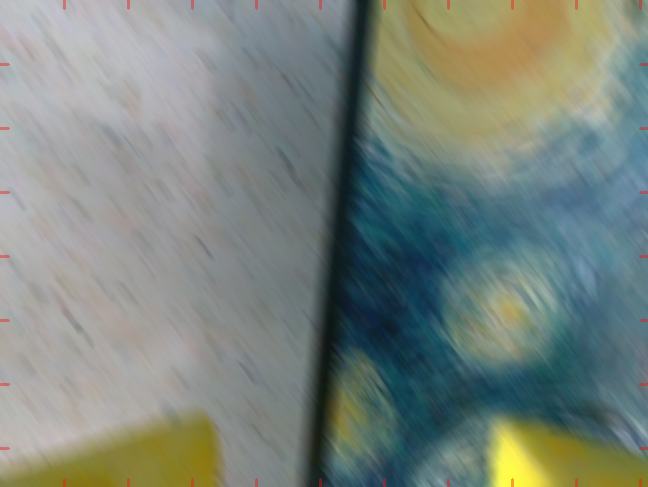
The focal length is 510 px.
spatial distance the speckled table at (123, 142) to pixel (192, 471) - 95 mm
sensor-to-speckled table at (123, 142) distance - 142 mm
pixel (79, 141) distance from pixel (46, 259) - 33 mm
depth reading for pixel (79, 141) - 138 mm
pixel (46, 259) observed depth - 139 mm
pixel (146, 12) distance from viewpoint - 139 mm
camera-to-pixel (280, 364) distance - 168 mm
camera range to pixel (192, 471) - 80 mm
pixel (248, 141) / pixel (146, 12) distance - 43 mm
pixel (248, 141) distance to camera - 154 mm
